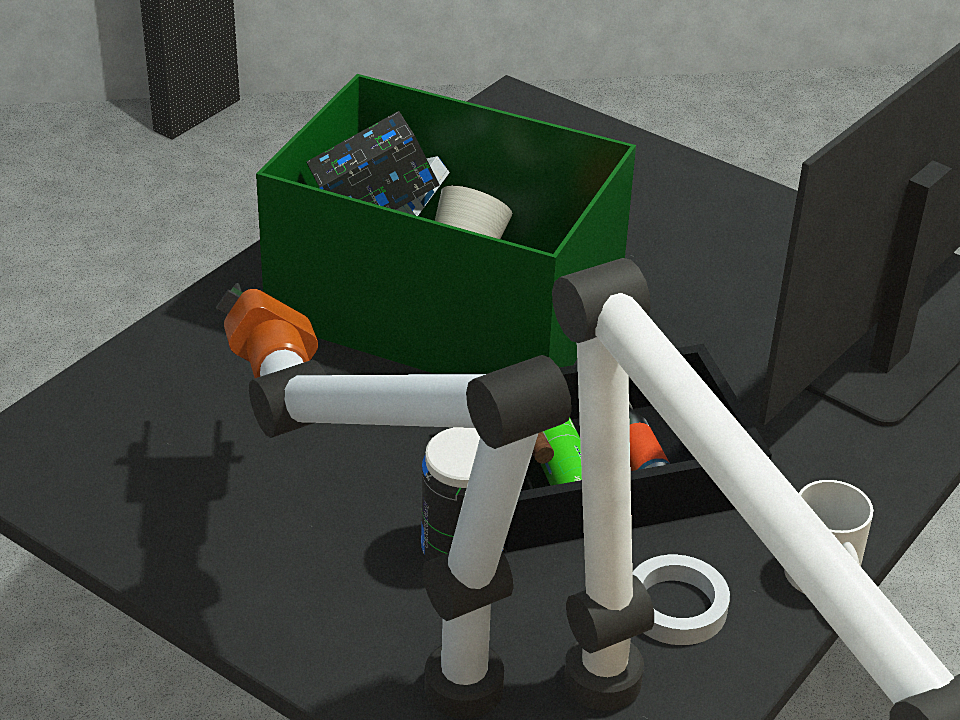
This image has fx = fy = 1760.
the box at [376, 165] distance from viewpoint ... 2.11 m
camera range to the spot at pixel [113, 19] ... 3.94 m
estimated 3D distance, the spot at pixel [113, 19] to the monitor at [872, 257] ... 2.39 m
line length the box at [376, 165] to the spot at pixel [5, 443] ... 0.54 m
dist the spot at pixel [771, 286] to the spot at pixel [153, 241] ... 1.71 m
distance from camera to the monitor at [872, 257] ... 2.01 m
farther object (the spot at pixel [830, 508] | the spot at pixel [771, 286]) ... The spot at pixel [771, 286]
